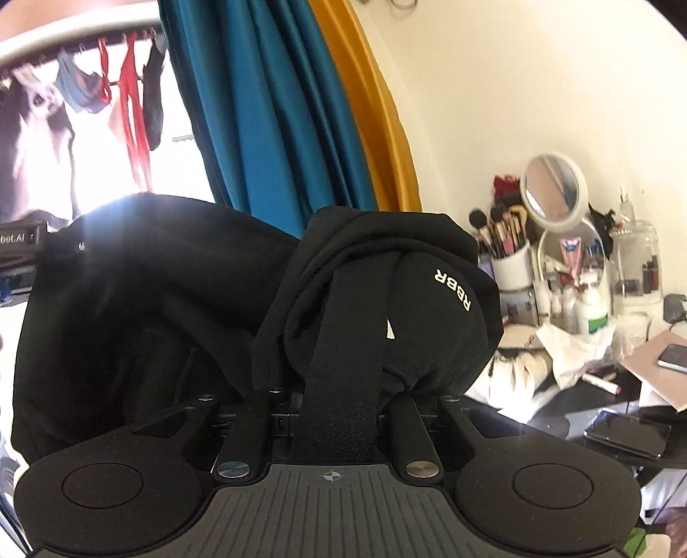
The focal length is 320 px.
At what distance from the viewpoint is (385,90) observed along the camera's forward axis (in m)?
0.78

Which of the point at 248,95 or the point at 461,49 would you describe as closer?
the point at 248,95

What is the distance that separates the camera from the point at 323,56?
22.74 inches

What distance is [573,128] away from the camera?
0.58 m

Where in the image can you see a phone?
(627, 429)

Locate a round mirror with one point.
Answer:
(554, 184)

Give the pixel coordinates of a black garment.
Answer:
(378, 300)

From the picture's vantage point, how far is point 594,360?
0.46m

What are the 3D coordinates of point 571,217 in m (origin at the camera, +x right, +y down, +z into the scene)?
(0.595, -0.196, 0.596)

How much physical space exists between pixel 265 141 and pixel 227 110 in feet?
0.38

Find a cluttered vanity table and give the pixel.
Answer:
[601,386]

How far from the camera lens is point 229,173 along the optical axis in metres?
0.58

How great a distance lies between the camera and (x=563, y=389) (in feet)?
1.60

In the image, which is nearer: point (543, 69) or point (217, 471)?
point (217, 471)

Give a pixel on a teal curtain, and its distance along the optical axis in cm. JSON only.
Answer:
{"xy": [266, 107], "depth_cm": 54.4}

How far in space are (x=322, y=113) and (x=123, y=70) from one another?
1308 millimetres

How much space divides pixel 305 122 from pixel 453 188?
1.953 feet

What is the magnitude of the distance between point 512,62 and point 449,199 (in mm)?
522

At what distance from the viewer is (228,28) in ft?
1.64

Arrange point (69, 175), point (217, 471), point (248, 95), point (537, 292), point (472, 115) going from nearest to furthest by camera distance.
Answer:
point (217, 471) < point (248, 95) < point (537, 292) < point (472, 115) < point (69, 175)

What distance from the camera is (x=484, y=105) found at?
0.77m

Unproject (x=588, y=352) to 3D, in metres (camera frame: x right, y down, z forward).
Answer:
(0.522, 0.106, 0.476)
